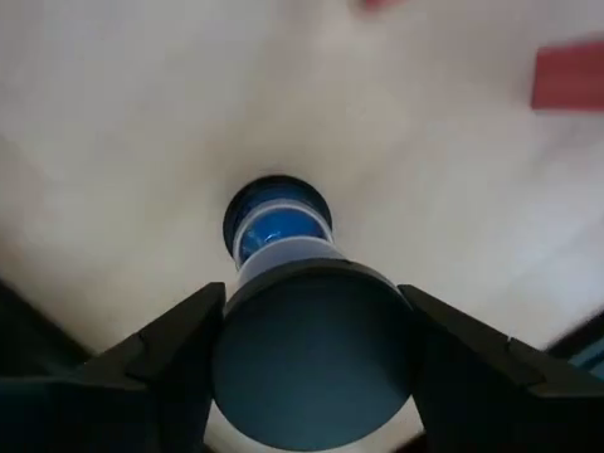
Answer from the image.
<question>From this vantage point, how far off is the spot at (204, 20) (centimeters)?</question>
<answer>16.6</answer>
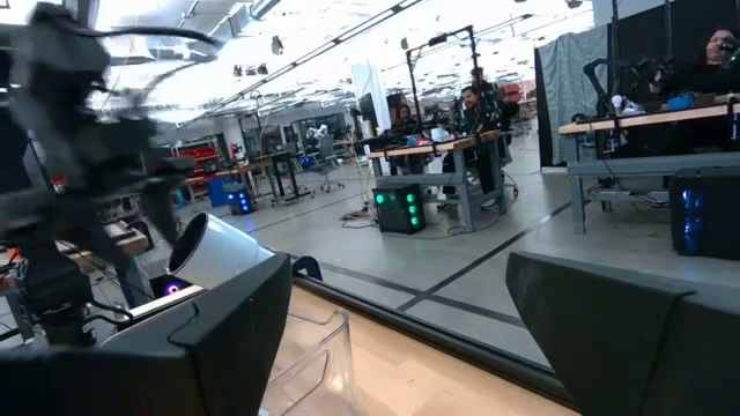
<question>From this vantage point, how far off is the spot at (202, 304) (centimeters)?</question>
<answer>7.3</answer>
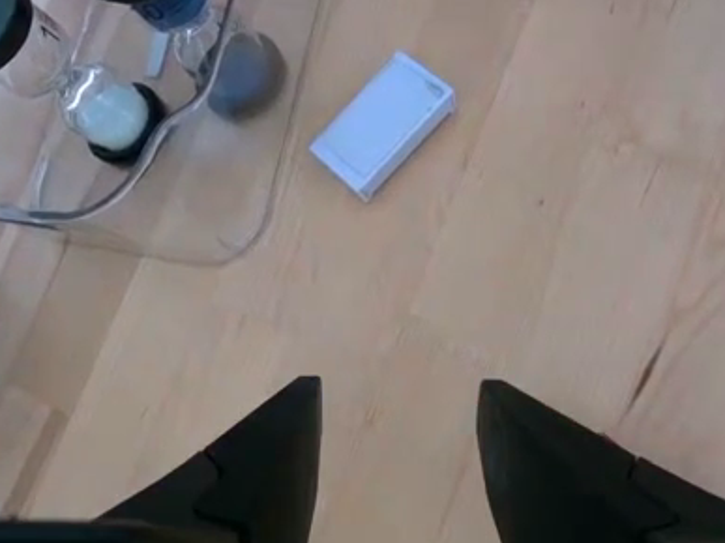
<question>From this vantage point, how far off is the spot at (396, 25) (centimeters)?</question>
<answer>30.5</answer>
